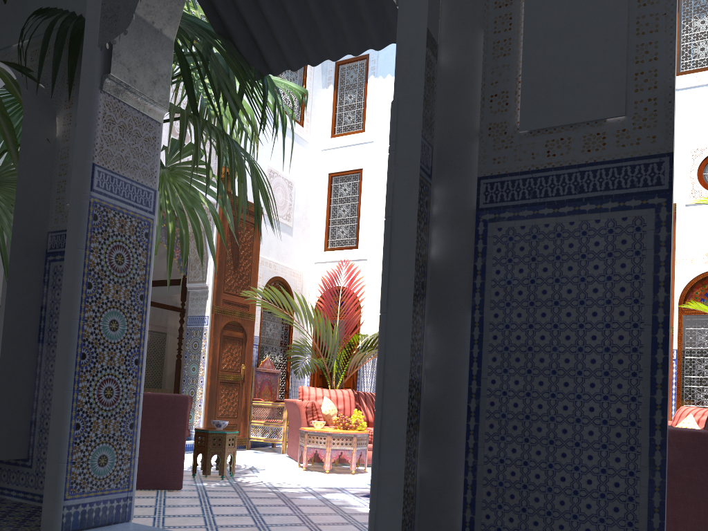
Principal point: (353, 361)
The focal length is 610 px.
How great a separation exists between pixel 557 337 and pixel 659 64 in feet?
2.27

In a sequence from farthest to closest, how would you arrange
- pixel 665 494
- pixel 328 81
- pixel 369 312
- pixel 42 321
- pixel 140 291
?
pixel 328 81
pixel 369 312
pixel 42 321
pixel 140 291
pixel 665 494

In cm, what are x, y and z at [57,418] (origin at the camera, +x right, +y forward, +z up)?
(-95, 195, -18)

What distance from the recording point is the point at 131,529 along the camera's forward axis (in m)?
2.03

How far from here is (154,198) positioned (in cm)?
222

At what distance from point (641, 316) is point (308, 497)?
240 cm

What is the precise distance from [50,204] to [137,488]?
5.12 feet

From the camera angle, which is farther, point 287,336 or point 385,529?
point 287,336

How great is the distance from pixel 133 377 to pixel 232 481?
195 centimetres

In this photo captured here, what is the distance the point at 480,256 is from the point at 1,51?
8.35 feet

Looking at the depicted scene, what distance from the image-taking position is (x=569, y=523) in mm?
1463

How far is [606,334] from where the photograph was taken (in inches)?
57.4

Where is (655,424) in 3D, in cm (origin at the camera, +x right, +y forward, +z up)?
(69, 139, -14)

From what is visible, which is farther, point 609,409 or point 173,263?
point 173,263

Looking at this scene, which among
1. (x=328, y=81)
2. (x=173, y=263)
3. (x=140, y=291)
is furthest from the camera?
(x=173, y=263)

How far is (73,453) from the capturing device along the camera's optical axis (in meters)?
1.94

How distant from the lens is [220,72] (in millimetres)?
2685

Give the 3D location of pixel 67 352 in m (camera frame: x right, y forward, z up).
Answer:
(-0.92, 1.95, 0.03)

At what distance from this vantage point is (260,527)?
8.70 feet

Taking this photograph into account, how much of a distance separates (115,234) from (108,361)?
43 centimetres

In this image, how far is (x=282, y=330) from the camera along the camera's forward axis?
23.4 feet

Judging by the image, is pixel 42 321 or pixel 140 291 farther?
pixel 42 321

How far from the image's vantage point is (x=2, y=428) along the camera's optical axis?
2355 mm
